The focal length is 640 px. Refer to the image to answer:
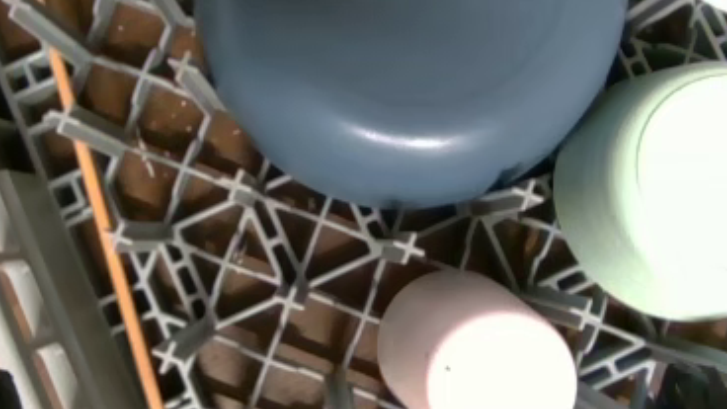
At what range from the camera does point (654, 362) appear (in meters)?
0.347

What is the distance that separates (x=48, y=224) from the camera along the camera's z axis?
308 mm

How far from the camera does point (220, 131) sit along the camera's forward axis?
342mm

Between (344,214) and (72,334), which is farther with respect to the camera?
(344,214)

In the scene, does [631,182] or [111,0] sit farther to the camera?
[111,0]

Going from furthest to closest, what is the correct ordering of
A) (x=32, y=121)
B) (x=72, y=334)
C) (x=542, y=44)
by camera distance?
(x=32, y=121) > (x=72, y=334) > (x=542, y=44)

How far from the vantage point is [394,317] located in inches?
12.24

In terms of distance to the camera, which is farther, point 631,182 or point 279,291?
point 279,291

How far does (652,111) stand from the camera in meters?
0.268

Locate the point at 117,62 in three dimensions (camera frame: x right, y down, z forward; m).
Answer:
(-0.132, -0.076, 0.333)

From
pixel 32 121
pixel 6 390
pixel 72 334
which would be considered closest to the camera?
pixel 6 390

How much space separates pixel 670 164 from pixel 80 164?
27.1cm

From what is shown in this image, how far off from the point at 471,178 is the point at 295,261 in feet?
0.355

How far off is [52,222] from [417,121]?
192mm

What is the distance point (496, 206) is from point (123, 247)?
0.181 meters

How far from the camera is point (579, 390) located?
0.321 meters

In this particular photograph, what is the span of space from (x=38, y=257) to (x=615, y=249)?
25.6 cm

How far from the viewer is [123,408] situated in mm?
307

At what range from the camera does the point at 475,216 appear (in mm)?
340

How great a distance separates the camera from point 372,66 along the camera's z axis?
251 mm

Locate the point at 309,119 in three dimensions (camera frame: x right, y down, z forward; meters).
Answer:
(-0.022, -0.034, 0.257)

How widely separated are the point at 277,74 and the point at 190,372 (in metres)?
0.166

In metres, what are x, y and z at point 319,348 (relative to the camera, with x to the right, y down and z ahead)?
(-0.024, 0.076, 0.342)
